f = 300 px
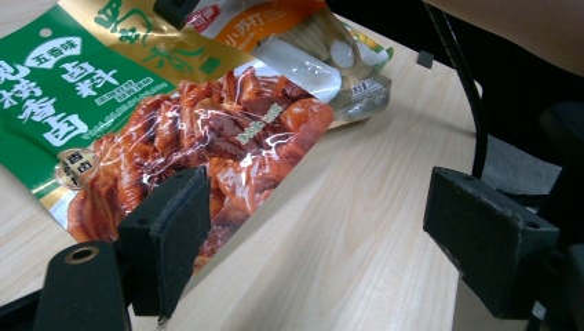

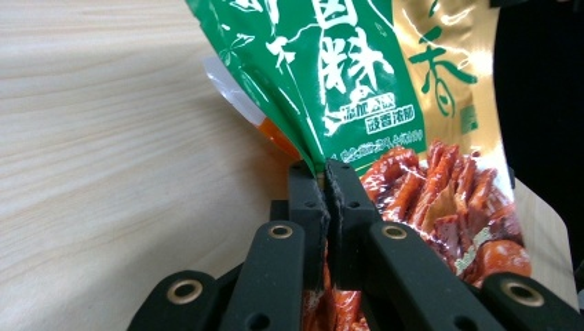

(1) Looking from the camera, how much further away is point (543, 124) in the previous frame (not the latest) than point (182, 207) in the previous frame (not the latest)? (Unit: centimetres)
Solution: 20.2 cm
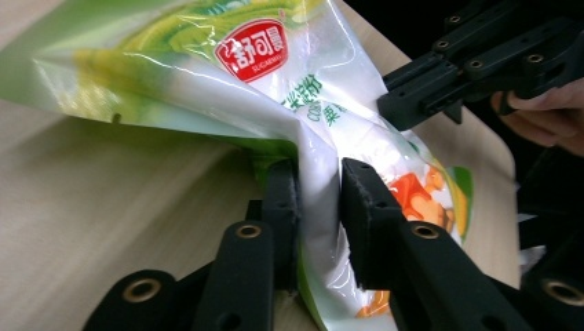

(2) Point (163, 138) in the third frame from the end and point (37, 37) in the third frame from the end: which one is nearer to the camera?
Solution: Point (163, 138) in the third frame from the end
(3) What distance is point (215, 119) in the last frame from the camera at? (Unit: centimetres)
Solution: 8.5 cm
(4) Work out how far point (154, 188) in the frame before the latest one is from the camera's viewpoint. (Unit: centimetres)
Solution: 15.3 cm
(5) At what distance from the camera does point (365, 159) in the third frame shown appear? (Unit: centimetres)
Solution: 10.7 cm
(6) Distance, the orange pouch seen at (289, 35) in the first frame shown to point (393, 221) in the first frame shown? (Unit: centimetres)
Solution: 17.4 cm
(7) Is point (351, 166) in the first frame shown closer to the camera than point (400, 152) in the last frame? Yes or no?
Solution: No
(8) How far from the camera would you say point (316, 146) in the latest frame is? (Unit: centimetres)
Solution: 9.0 cm
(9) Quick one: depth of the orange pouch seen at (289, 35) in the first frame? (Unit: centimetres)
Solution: 25.6 cm
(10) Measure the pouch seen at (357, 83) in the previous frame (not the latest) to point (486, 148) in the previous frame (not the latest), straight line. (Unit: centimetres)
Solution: 6.7 cm
